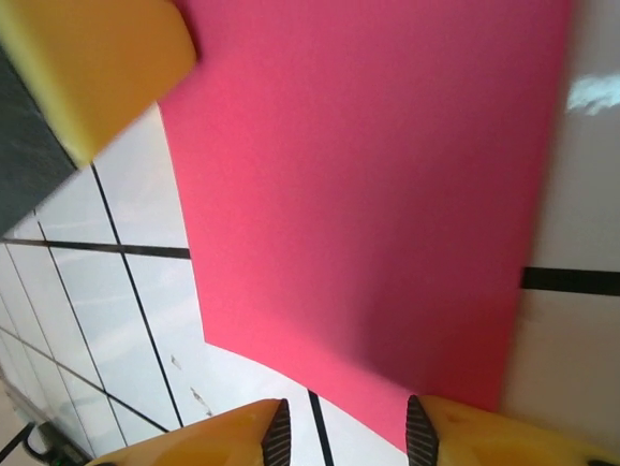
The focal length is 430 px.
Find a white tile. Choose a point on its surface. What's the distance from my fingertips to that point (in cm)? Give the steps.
Where the fingertips would meet: at (349, 418), depth ≈ 9.3 cm
White tile: at (96, 276), depth ≈ 20.7 cm
Ahead = object depth - fingertip depth = 20.7 - 9.3 = 11.4 cm
Right of the fingertips ≈ -12.2 cm
Down from the fingertips ≈ -2.7 cm
Straight-line distance = sqrt(ahead^2 + right^2 + down^2) = sqrt(11.4^2 + (-12.2)^2 + (-2.7)^2) = 16.9 cm
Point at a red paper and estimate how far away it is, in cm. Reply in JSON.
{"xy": [357, 142], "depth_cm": 8.4}
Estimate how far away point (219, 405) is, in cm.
16.7
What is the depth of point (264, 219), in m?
0.110
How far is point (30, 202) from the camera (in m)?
0.087
